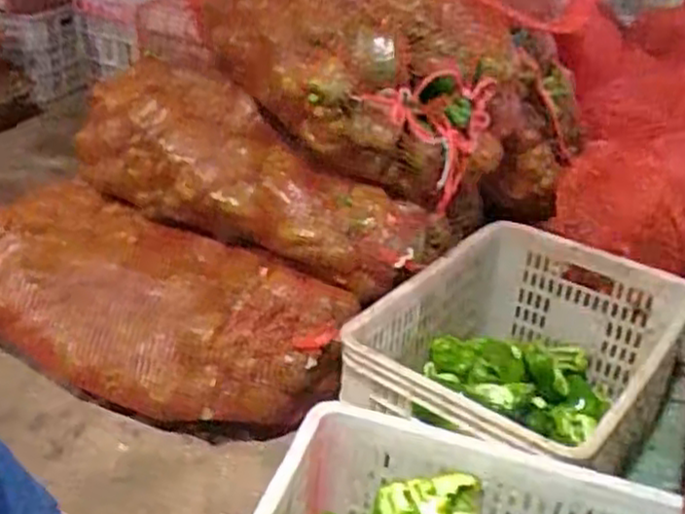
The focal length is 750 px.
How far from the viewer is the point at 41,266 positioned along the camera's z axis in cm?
129.6

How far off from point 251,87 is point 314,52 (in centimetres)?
20.4

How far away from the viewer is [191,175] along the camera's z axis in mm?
1274

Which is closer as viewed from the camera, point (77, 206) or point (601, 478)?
point (601, 478)

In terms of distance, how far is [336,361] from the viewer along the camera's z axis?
1099mm

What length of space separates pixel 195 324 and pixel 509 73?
649 millimetres

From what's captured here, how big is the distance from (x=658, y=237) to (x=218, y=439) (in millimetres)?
859

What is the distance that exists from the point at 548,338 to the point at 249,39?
0.75 meters

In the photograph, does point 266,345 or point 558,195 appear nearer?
point 266,345

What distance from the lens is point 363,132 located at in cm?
112.2

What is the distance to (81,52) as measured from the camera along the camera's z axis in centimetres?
266.4

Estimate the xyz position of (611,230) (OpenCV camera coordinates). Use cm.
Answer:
(50.3, -5.0, 141.6)

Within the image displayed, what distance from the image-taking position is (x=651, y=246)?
1.40m

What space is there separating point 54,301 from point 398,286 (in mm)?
581

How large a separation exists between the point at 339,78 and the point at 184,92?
0.52 m

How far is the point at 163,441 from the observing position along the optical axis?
3.919 ft

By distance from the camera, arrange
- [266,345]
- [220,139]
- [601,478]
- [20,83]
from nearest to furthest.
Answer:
[601,478], [266,345], [220,139], [20,83]

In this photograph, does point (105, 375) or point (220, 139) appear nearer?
point (105, 375)

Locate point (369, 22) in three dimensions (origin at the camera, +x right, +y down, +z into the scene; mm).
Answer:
(41, -357, 1140)

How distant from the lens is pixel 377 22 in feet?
3.75

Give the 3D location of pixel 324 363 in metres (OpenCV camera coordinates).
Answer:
(-0.027, 0.157, 1.100)

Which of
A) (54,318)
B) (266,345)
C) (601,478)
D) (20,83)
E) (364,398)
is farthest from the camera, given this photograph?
(20,83)

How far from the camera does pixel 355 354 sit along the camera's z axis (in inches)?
38.53
